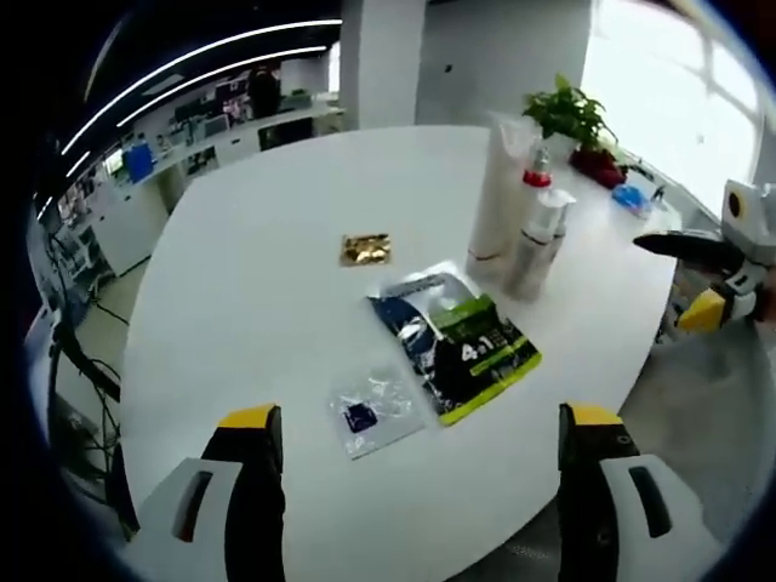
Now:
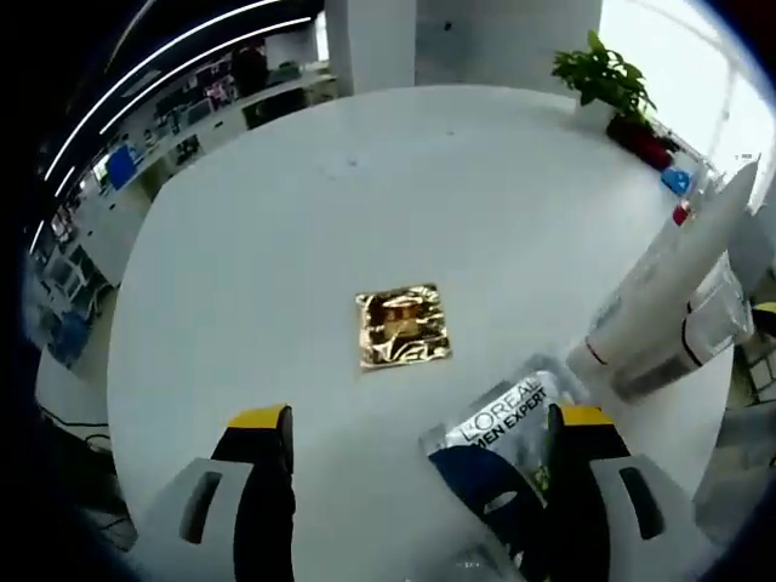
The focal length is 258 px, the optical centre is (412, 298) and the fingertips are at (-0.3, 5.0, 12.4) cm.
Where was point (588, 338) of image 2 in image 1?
[470, 247]
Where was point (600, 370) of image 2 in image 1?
[490, 275]
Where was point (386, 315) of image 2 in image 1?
[358, 244]
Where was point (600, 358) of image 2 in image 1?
[478, 256]
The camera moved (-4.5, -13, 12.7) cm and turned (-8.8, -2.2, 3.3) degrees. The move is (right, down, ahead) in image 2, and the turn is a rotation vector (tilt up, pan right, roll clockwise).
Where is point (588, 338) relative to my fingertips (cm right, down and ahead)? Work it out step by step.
Same point in image 1: (470, 247)
Lens distortion: too large to triangulate
Depth ~ 13.8 cm
Right of the camera ~ 11.5 cm
Down from the camera ~ 2.6 cm
From the fingertips = (right, down, depth) - fingertips = (11.5, 2.6, 13.8) - (-0.3, 5.0, 12.4) = (11.8, -2.4, 1.4) cm
Between the fingers? no
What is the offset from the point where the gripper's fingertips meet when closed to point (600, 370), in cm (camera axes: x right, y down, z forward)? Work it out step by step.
Same point in image 1: (490, 275)
Lens distortion: too large to triangulate
Depth ~ 14.2 cm
Right of the camera ~ 13.4 cm
Down from the camera ~ 5.1 cm
From the fingertips = (right, down, depth) - fingertips = (13.4, 5.1, 14.2) - (-0.3, 5.0, 12.4) = (13.7, 0.1, 1.8) cm
Between the fingers? no
